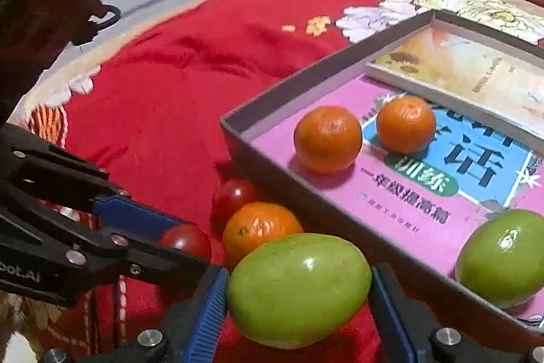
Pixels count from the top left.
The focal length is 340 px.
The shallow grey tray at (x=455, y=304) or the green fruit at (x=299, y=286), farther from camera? The shallow grey tray.
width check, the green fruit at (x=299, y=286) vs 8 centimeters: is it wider No.
